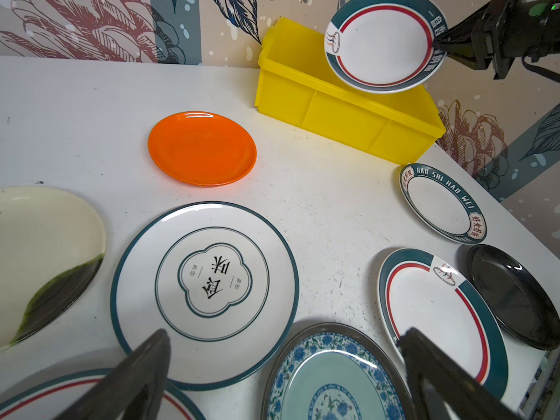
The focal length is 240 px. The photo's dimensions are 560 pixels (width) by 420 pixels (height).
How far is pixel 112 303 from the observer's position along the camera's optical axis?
21.0cm

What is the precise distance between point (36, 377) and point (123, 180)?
7.64 inches

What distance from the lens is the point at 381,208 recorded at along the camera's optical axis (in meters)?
0.410

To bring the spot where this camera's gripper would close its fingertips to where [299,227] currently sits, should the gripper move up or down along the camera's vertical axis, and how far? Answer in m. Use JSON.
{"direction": "up", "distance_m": 0.025}

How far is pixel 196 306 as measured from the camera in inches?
9.45

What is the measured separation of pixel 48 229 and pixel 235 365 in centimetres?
22.7

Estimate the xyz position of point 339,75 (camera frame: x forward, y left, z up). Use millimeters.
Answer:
(404, -103, 219)

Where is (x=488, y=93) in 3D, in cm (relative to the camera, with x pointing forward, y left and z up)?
(55.1, -50.2, 26.3)

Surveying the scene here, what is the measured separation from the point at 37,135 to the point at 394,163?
59.0 centimetres

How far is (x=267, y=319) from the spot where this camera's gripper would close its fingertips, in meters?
0.163

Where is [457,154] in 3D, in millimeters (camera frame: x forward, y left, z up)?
(642, -493, 144)

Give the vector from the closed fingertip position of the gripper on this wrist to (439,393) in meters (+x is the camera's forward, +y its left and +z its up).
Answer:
(-0.021, -0.048, -0.006)

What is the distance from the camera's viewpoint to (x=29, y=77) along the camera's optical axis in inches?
13.88

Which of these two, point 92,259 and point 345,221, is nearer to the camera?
point 92,259

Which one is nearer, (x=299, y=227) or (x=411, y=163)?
(x=299, y=227)

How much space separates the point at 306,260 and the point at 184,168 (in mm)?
205

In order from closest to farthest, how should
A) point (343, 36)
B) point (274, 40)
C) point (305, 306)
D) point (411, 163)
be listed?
point (305, 306) → point (343, 36) → point (274, 40) → point (411, 163)

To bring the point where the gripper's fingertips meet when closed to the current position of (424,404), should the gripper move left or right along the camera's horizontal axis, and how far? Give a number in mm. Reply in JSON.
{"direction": "right", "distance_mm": 48}

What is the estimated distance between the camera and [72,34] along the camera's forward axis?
1.295 ft

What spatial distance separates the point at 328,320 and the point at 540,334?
1.098 feet

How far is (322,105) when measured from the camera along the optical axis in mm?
433

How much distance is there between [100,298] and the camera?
0.742ft

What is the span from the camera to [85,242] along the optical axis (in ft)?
0.801

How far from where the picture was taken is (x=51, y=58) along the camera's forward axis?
15.27 inches

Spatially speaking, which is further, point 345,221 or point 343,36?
point 343,36

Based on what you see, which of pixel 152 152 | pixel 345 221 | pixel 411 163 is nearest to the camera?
pixel 152 152

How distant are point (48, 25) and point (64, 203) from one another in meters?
0.323
